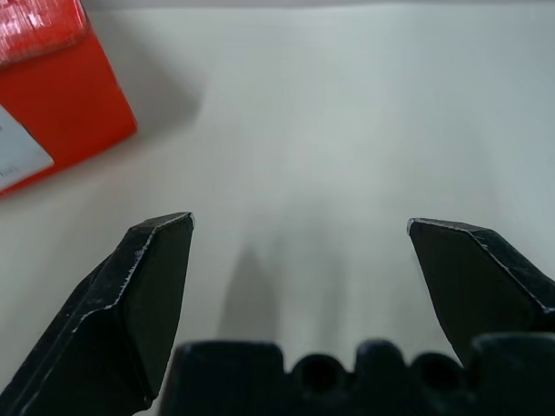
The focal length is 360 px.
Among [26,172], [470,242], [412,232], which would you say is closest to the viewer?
[470,242]

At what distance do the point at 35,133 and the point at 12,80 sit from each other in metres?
0.024

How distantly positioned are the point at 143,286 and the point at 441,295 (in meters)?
0.067

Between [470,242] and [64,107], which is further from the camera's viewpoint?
[64,107]

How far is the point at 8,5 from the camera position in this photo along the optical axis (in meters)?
0.127

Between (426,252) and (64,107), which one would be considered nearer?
(426,252)

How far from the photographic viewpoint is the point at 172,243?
81 millimetres

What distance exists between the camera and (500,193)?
143 mm

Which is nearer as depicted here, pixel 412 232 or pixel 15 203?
pixel 412 232

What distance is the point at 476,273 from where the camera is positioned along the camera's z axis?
2.84 inches

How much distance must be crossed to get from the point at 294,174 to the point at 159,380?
101 millimetres

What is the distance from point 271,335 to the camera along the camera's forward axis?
4.58 inches

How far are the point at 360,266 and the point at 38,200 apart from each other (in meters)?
0.136

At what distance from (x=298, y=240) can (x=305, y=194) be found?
21mm

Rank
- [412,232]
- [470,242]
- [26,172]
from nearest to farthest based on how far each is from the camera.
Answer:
[470,242]
[412,232]
[26,172]

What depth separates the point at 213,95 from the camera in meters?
0.179

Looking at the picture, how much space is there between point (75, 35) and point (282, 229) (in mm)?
100

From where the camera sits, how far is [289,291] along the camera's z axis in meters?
0.124

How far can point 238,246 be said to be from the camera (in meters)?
0.134

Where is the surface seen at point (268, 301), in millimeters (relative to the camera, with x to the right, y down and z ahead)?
(-3, 32, 123)

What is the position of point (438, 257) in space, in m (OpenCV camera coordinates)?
(0.039, 0.012, 0.087)

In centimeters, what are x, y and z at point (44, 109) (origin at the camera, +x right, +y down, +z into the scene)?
(-8.7, -3.7, 13.3)

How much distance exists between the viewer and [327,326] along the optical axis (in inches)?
4.63
